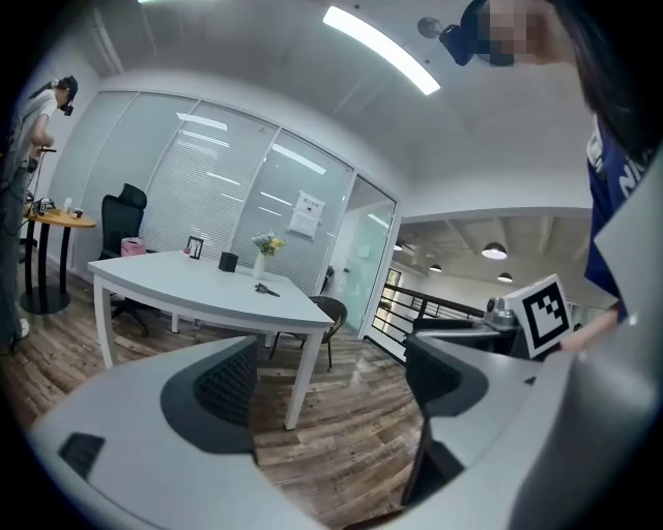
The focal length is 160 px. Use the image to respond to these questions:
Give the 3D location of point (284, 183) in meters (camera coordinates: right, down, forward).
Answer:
(-0.545, -0.894, 1.569)

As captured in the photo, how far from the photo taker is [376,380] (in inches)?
52.16

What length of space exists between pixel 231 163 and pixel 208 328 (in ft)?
5.610

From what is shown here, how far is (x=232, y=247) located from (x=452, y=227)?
13.656 ft

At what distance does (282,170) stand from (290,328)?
1668 millimetres

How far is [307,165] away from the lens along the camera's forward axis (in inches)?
65.17

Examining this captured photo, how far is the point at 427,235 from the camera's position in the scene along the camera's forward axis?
398.9 centimetres

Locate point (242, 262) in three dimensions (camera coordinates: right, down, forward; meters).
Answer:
(-0.931, -0.025, 1.474)

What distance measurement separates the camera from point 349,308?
7.775ft

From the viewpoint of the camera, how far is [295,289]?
1090 mm

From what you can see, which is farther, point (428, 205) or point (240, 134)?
point (428, 205)

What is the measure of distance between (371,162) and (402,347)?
9.381 feet

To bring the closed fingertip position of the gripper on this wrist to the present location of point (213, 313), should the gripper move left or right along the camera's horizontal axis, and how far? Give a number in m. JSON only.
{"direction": "left", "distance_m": 0.396}

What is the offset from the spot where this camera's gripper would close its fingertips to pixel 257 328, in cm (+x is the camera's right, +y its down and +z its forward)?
(-28.2, 17.6, 39.7)

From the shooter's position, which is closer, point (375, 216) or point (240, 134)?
point (240, 134)

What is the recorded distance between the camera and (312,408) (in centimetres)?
83.0

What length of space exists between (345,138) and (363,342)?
2977 millimetres

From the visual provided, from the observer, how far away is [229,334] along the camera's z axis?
1346 millimetres

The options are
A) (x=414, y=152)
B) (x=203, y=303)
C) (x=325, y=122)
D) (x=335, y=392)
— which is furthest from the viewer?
(x=414, y=152)

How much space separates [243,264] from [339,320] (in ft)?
3.607

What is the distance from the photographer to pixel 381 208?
7.834 ft

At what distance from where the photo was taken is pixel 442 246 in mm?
3934

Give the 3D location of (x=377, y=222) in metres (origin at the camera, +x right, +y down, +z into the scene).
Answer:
(0.693, -0.682, 2.395)

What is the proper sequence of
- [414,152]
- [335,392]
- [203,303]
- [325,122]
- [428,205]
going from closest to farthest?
[203,303], [335,392], [325,122], [428,205], [414,152]

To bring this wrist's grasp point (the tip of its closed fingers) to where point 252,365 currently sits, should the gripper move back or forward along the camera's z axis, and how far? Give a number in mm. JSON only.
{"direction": "back", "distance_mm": 41}

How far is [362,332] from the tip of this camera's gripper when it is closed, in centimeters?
248.3

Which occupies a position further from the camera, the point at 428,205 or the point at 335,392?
the point at 428,205
